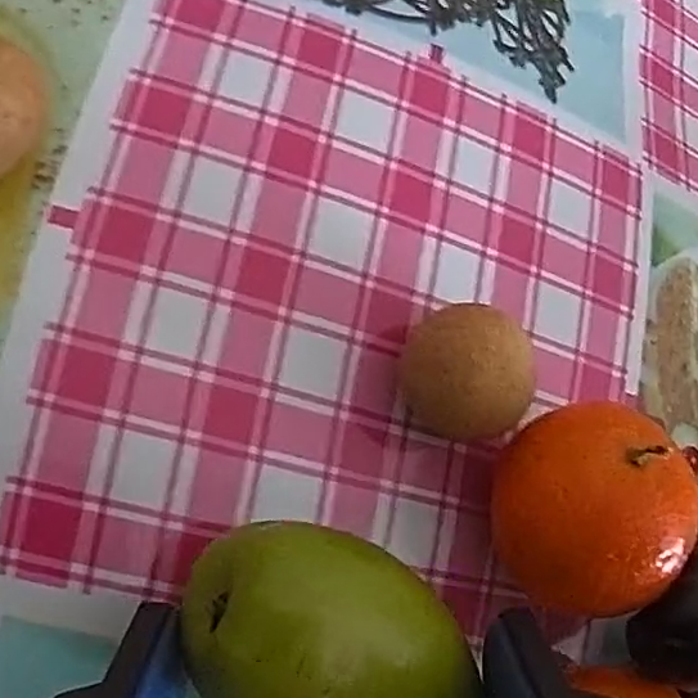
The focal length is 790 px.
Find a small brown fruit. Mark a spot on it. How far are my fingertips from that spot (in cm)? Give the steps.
Where the fingertips would meet: pixel (325, 621), depth: about 13.1 cm
Small brown fruit: pixel (465, 372), depth: about 13.6 cm
Forward = object depth - fingertip depth = 13.6 - 13.1 = 0.5 cm
Right of the fingertips: about 2.4 cm
Down from the fingertips: about -4.2 cm
Total distance = sqrt(forward^2 + right^2 + down^2) = sqrt(0.5^2 + 2.4^2 + (-4.2)^2) = 4.9 cm
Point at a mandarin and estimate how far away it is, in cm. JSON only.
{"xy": [594, 494], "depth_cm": 13.0}
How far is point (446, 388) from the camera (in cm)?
13.7
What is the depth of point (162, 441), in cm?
13.4
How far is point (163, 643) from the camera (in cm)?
10.5
